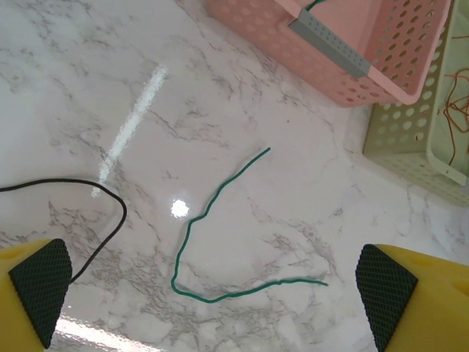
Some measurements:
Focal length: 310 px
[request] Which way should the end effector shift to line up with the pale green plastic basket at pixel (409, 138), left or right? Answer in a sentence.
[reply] I'd say right.
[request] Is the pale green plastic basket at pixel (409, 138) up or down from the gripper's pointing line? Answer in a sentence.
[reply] Go down.
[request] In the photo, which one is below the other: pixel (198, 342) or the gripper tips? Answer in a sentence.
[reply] In the photo, pixel (198, 342) is below the gripper tips.
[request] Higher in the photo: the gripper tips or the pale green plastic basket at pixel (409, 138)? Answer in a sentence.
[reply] The pale green plastic basket at pixel (409, 138) is higher in the photo.
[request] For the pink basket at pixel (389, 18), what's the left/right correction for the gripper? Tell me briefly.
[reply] Looks like 202 mm to the right.
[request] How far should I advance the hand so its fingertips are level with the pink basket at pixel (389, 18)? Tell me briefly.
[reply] 334 mm more.
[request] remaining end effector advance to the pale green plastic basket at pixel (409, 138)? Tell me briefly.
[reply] About 216 mm, forward only.
